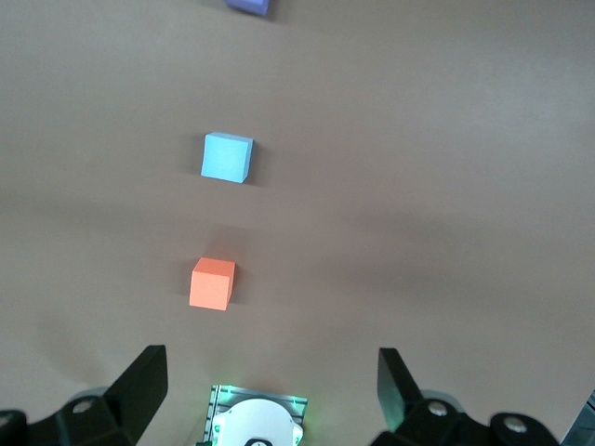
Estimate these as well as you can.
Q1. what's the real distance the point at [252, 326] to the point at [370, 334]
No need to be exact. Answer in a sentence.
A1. The point at [252, 326] and the point at [370, 334] are 22 centimetres apart.

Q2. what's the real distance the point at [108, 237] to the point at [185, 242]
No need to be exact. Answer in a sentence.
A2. The point at [108, 237] and the point at [185, 242] are 13 centimetres apart.

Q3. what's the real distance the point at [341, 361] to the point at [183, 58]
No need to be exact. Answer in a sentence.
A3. The point at [341, 361] and the point at [183, 58] are 60 centimetres apart.

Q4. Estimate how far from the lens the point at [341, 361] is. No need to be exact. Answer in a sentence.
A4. In this image, the depth of the point at [341, 361] is roughly 70 centimetres.

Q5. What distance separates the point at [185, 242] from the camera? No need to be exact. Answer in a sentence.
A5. The camera sees the point at [185, 242] at a depth of 62 centimetres.

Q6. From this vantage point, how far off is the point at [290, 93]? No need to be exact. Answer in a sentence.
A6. The z-distance from the camera to the point at [290, 93] is 54 centimetres.

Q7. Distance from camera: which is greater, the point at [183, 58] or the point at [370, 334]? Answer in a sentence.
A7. Comparing the point at [370, 334] and the point at [183, 58], the more distant object is the point at [370, 334].

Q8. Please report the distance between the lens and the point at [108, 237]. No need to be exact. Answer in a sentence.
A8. The z-distance from the camera to the point at [108, 237] is 61 centimetres.

